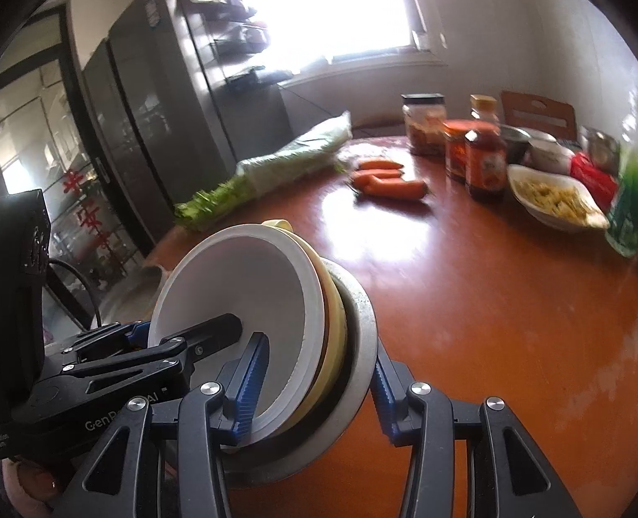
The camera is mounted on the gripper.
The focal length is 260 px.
the point at (x=165, y=233) z distance from camera: 139 cm
the point at (x=236, y=121) depth estimate: 95 cm
deeper object, the point at (x=307, y=405) vs the point at (x=116, y=148): the point at (x=116, y=148)
depth reading for the point at (x=234, y=63): 87 cm
the point at (x=391, y=116) distance from lens: 116 cm
the point at (x=307, y=405) / the point at (x=165, y=233) distance: 163 cm
